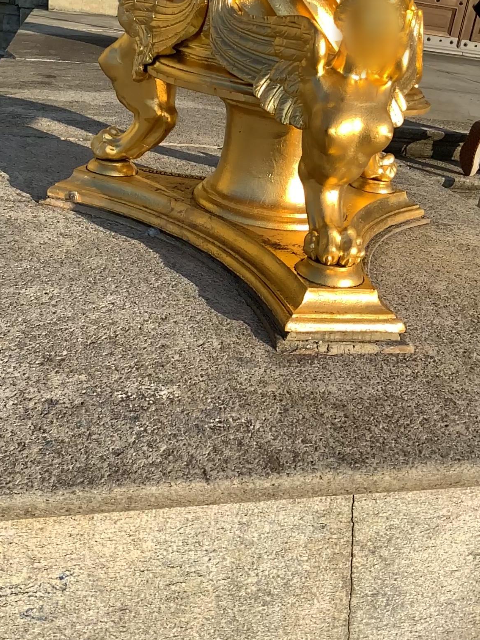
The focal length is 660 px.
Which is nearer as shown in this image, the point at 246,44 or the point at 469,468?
the point at 469,468

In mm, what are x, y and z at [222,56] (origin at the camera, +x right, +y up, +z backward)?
(-29, 424, -1042)

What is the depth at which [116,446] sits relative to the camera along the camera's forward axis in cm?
74

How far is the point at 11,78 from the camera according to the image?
2591mm

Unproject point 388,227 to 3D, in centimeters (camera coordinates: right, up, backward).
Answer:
(35, 22, -155)

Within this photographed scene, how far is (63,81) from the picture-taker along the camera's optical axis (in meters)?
2.65

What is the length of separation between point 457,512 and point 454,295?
402 millimetres

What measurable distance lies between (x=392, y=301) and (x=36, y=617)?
0.75 metres

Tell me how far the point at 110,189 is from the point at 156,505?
831mm

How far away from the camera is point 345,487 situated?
76 cm

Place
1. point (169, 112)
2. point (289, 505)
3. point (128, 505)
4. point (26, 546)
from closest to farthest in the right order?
1. point (128, 505)
2. point (26, 546)
3. point (289, 505)
4. point (169, 112)

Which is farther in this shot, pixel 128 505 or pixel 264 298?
pixel 264 298

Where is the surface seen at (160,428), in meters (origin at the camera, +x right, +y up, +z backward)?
(-0.09, -0.13, -0.77)

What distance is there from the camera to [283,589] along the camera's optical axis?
1.02 m

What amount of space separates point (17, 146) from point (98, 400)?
1.26 metres

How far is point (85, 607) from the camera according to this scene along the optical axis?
3.09 feet

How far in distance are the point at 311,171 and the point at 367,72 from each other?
165 millimetres

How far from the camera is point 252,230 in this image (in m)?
1.18

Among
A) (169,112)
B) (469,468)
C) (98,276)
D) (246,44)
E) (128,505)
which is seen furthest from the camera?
(169,112)

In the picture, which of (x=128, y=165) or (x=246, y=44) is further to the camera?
(x=128, y=165)

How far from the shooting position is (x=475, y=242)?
1.56 meters

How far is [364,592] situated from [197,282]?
0.57m

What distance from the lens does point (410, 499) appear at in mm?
1004
